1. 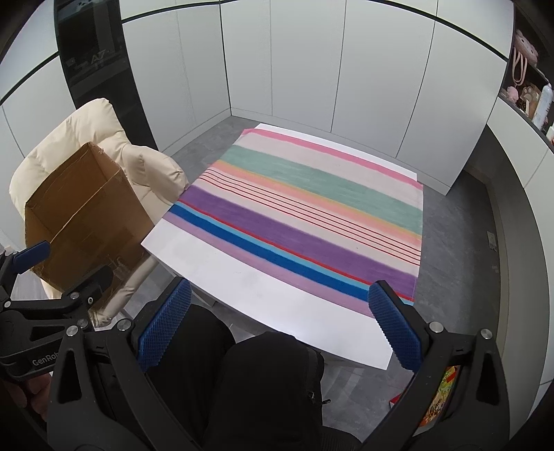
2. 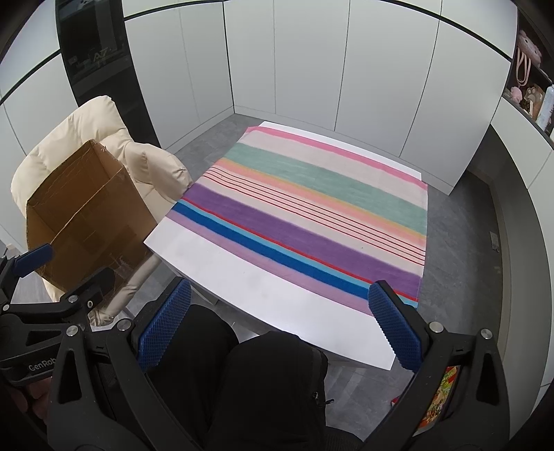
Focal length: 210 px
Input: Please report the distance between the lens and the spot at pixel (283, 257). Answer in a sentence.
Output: In this image, the depth of the spot at pixel (283, 257) is roughly 38.5 centimeters.
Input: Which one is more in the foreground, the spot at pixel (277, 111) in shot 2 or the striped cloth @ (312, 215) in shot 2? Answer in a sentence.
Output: For the spot at pixel (277, 111) in shot 2 versus the striped cloth @ (312, 215) in shot 2, closer to the camera is the striped cloth @ (312, 215) in shot 2.
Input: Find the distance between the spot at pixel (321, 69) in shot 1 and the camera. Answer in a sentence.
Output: The range from the camera to the spot at pixel (321, 69) in shot 1 is 102.7 centimeters.
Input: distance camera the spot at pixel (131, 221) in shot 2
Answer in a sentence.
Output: In camera coordinates, the spot at pixel (131, 221) in shot 2 has a depth of 35.7 centimeters.
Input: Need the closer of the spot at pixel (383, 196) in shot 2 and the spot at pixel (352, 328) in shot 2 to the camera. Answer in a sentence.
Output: The spot at pixel (383, 196) in shot 2 and the spot at pixel (352, 328) in shot 2 differ in depth, and the closer of them is the spot at pixel (352, 328) in shot 2.
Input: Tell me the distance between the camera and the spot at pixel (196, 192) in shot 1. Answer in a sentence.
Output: The spot at pixel (196, 192) in shot 1 appears at a camera distance of 48.6 centimeters.
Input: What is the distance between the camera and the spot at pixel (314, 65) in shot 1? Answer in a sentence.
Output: Along the camera's viewing axis, the spot at pixel (314, 65) in shot 1 is 102.5 centimeters out.
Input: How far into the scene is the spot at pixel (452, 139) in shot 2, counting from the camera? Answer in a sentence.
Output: Measured from the camera, the spot at pixel (452, 139) in shot 2 is 85.0 centimeters away.
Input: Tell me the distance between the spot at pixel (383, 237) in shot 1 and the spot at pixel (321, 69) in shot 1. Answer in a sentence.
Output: From the spot at pixel (383, 237) in shot 1 to the spot at pixel (321, 69) in shot 1 it is 111.4 centimeters.
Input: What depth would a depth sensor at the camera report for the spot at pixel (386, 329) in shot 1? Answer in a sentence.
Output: The z-distance from the camera to the spot at pixel (386, 329) in shot 1 is 8.1 centimeters.
